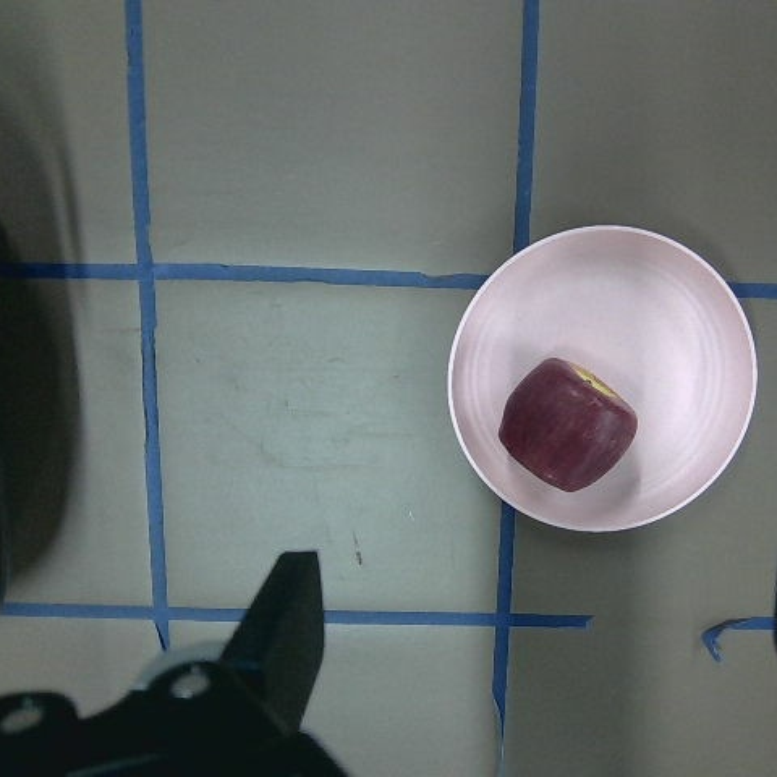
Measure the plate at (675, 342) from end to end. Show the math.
True size ≈ 19.7 cm
Endpoints: (447, 378), (756, 378)
Apparent size = 756 − 447 = 309 px
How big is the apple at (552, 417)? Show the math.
True size ≈ 7.5 cm
Endpoints: (515, 387), (613, 466)
Apparent size = √((613 − 515)² + (466 − 387)²) = 126 px
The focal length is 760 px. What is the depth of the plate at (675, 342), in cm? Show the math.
Depth = focal length × true size ÷ apparent size = 760 × 19.7 ÷ 309 = 48.5 cm
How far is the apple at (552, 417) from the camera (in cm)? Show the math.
Depth = focal length × true size ÷ apparent size = 760 × 7.5 ÷ 126 = 45.2 cm
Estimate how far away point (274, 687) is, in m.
0.114
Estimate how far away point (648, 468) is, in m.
0.510
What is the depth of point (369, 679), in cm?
54.1
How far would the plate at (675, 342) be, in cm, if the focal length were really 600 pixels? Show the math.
Depth = focal length × true size ÷ apparent size = 600 × 19.7 ÷ 309 = 38.3 cm
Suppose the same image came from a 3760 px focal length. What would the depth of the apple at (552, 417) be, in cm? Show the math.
Depth = focal length × true size ÷ apparent size = 3760 × 7.5 ÷ 126 = 223.8 cm
